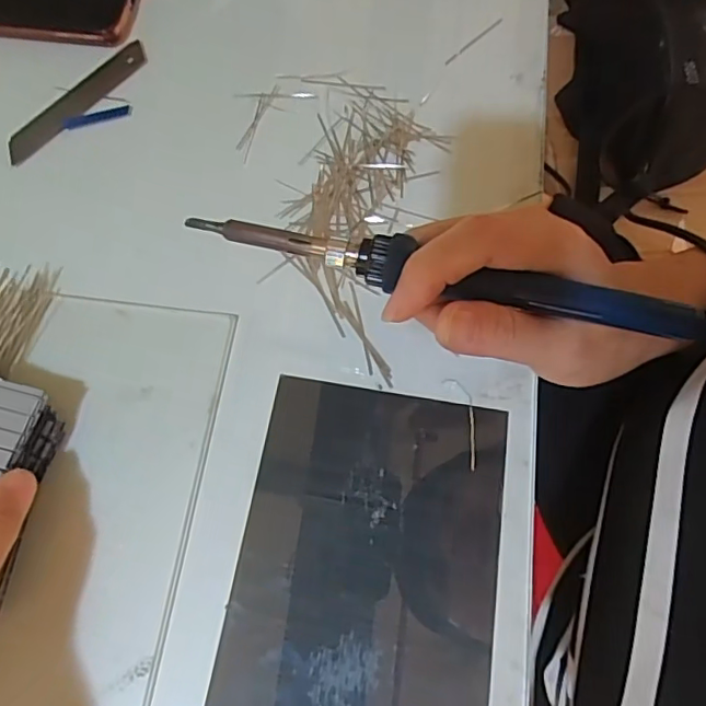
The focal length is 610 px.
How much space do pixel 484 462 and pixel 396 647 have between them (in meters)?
0.082

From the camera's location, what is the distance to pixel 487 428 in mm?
282

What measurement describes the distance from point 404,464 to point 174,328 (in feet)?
0.417

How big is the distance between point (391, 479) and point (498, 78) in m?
0.234

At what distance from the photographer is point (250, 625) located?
0.838ft

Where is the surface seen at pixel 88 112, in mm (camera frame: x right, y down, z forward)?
(-153, -140, 339)

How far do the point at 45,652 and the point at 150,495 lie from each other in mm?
68

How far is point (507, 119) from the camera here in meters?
0.336

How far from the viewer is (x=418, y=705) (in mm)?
246

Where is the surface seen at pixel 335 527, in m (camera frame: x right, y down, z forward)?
(-0.008, 0.073, 0.268)

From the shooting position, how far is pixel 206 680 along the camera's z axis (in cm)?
24.9

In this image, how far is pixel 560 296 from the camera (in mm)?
225

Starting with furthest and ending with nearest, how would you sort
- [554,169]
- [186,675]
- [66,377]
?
1. [554,169]
2. [66,377]
3. [186,675]

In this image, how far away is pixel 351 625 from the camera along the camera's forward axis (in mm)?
256

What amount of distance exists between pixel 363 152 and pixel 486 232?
5.53 inches

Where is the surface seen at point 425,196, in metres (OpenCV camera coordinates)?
(0.038, -0.083, 0.319)

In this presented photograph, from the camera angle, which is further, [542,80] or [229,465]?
[542,80]

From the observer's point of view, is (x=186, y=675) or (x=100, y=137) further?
(x=100, y=137)

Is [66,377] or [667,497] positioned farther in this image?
[66,377]

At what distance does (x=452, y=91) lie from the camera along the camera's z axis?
341 mm

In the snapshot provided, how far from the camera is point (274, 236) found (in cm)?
23.7

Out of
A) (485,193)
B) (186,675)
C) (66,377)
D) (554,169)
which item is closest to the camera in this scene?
(186,675)

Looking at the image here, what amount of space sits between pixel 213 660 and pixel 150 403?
0.362 ft
